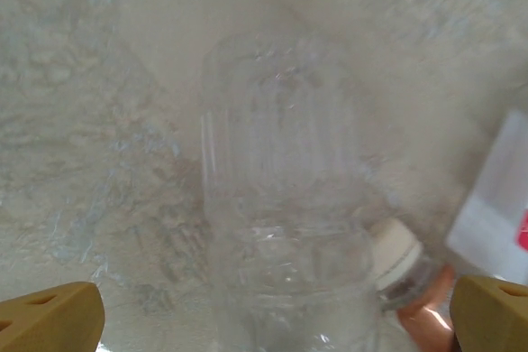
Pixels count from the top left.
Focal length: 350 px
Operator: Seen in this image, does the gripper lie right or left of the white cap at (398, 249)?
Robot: left
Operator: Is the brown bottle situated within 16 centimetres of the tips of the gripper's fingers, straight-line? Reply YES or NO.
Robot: YES
